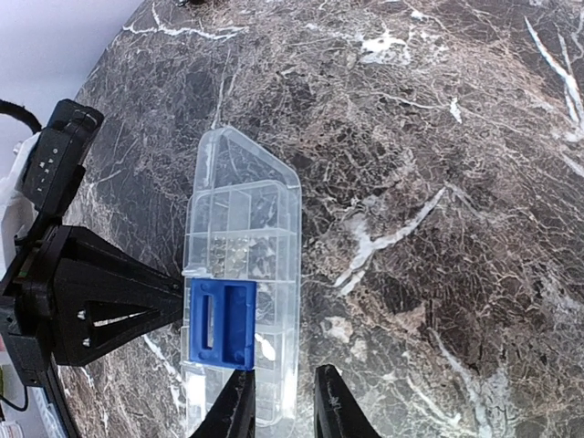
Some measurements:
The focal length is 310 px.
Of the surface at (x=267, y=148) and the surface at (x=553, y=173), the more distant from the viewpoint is the surface at (x=267, y=148).
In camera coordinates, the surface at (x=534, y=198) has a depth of 11.0 centimetres.
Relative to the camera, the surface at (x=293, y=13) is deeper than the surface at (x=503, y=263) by 8.7 centimetres.
